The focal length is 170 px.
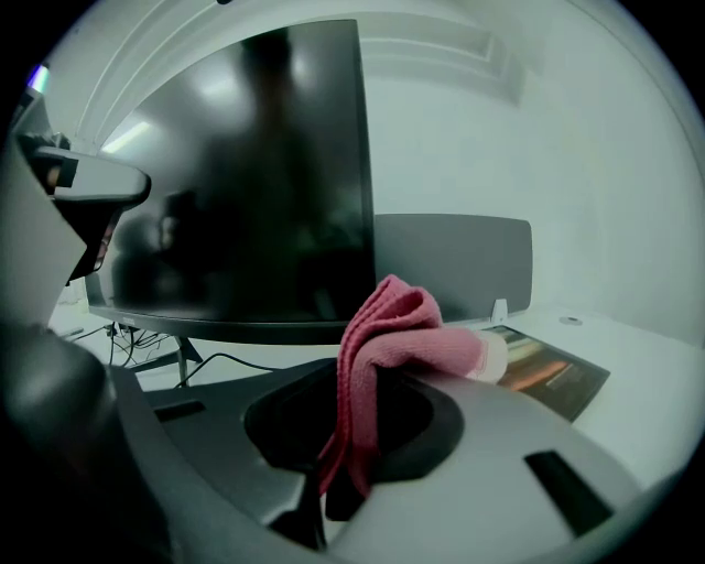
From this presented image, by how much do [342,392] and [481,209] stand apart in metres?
0.564

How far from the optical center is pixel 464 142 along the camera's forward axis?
374 millimetres

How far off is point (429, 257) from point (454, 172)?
0.282 meters

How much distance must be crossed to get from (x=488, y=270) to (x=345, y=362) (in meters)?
0.459

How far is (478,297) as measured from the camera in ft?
1.266

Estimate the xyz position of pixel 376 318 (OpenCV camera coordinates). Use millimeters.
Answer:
(12, 23, 90)

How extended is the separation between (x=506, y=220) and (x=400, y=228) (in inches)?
11.64

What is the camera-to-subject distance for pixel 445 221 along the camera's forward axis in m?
0.362

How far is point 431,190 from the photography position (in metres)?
0.415

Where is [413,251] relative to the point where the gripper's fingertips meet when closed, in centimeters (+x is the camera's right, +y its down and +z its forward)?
(14.7, -11.7, 27.6)

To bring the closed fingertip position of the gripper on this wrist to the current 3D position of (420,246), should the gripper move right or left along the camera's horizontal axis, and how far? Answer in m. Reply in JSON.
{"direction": "right", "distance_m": 0.163}

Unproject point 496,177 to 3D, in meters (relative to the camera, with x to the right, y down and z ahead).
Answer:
(0.438, -0.311, 0.374)

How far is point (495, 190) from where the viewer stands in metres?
0.381

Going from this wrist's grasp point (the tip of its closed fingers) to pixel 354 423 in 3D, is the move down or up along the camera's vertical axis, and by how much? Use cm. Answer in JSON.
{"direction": "down", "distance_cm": 3.4}

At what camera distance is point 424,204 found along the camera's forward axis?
426 millimetres

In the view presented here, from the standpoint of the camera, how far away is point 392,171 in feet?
1.362

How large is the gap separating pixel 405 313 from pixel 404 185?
1.462 feet

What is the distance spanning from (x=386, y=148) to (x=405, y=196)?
0.158 metres

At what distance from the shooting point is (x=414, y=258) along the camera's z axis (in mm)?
385

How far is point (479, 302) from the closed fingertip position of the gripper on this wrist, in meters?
0.445

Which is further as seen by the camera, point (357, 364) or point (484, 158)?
point (484, 158)

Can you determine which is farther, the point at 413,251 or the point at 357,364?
the point at 413,251

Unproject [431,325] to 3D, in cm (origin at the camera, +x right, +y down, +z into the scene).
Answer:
(4.1, 2.5, 8.3)

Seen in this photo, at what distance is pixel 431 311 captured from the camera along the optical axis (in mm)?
82

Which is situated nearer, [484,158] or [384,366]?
[384,366]
